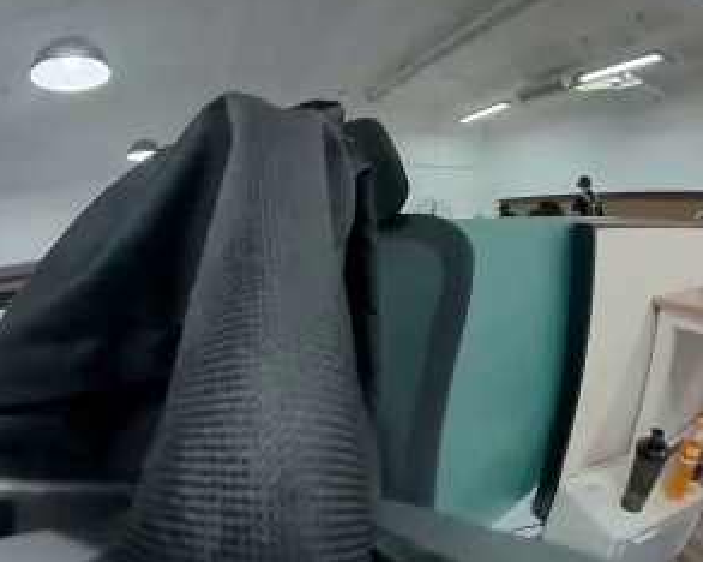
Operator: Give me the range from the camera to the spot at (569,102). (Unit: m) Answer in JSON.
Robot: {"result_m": 5.20}
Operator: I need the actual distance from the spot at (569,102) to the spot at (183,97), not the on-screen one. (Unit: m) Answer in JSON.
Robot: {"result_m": 5.67}
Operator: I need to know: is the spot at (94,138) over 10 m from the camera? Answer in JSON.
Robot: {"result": false}
